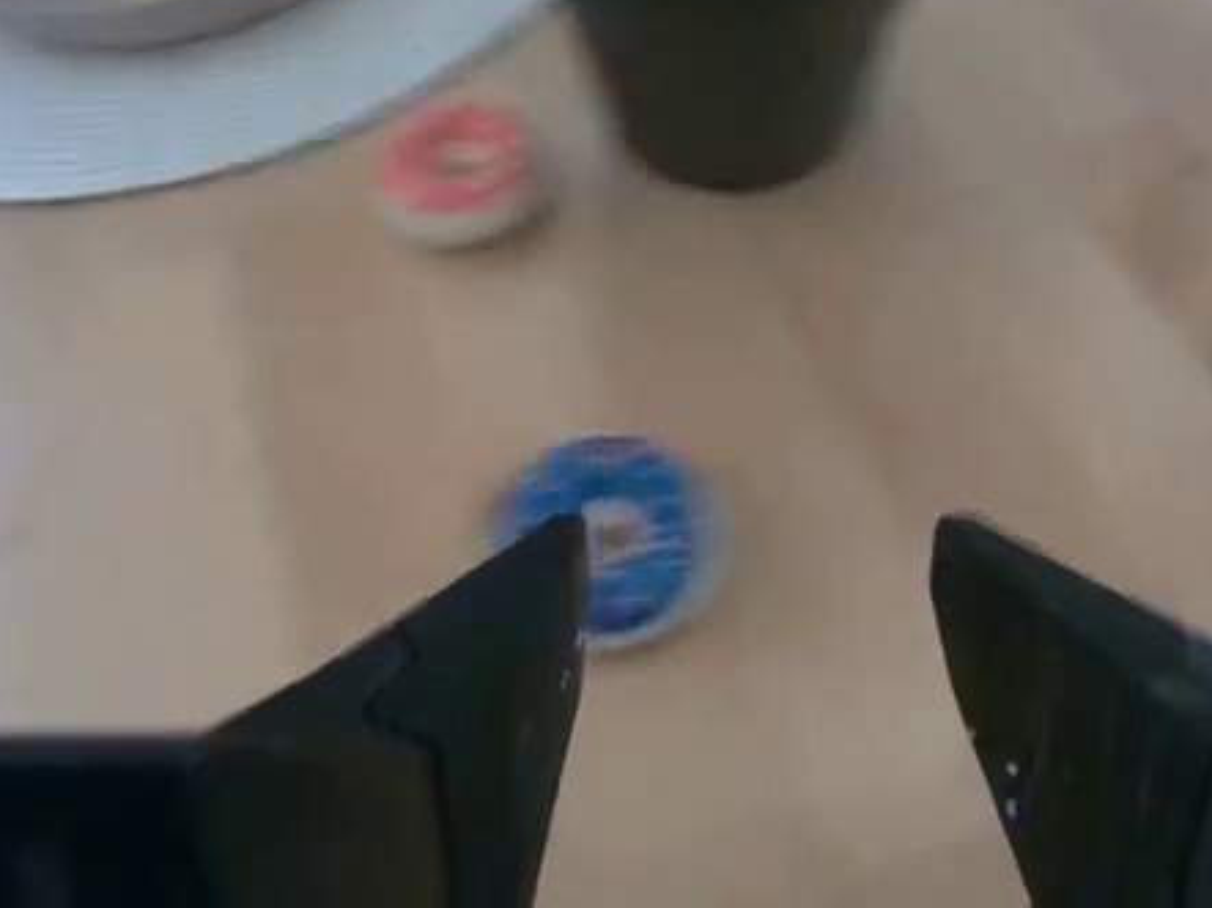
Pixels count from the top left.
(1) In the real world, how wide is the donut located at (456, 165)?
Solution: approximately 1.8 in
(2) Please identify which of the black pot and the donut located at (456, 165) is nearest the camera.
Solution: the black pot
